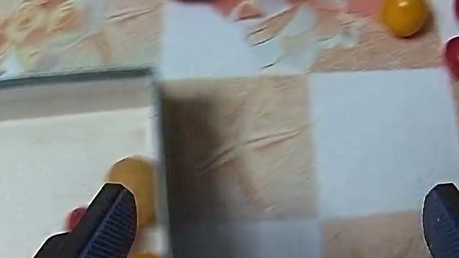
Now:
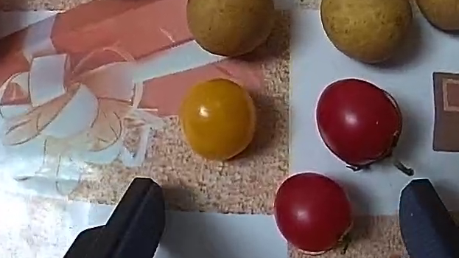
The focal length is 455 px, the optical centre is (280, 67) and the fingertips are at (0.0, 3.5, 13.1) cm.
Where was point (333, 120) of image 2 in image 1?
out of view
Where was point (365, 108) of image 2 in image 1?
out of view
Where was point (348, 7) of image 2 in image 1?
out of view
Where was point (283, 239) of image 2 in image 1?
[448, 80]
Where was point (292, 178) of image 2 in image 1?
[453, 40]
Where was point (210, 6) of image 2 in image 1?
out of view
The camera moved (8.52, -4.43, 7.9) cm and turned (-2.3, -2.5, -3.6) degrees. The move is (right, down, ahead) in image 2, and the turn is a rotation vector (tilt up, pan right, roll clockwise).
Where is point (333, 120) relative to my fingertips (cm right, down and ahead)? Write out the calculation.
Same point in image 1: out of view, so can't triangulate
Depth ≈ 11.6 cm
Right of the camera = (x − centre x) × depth / focal length = (333 − 280) × 11.6 / 455 = 1.4 cm
Down from the camera = (y − centre y) × depth / focal length = (120 − 67) × 11.6 / 455 = 1.4 cm
From the fingertips = (right, down, depth) − fingertips = (1.4, 1.4, 11.6) − (0.0, 3.5, 13.1) = (1.4, -2.1, -1.5) cm
Between the fingers? no
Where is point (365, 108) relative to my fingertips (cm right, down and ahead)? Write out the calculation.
Same point in image 1: out of view, so can't triangulate
Depth ≈ 11.3 cm
Right of the camera = (x − centre x) × depth / focal length = (365 − 280) × 11.3 / 455 = 2.1 cm
Down from the camera = (y − centre y) × depth / focal length = (108 − 67) × 11.3 / 455 = 1.0 cm
From the fingertips = (right, down, depth) − fingertips = (2.1, 1.0, 11.3) − (0.0, 3.5, 13.1) = (2.1, -2.5, -1.8) cm
Between the fingers? no
